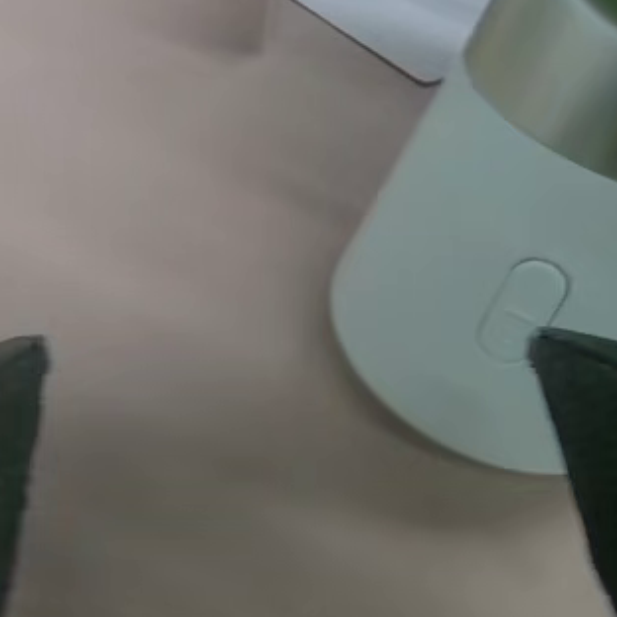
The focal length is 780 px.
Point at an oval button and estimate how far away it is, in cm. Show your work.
Position in the image: (530, 305)
Edges: (492, 357), (551, 263)
Span in pixels = √((551 - 492)² + (357 - 263)²) = 111 px
True span ≈ 2.3 cm
Distance = focal length × true span / span in pixels = 780 × 2.3 / 111 = 16.2 cm
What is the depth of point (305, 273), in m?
0.22
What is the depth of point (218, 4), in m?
0.32
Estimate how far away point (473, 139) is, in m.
0.15
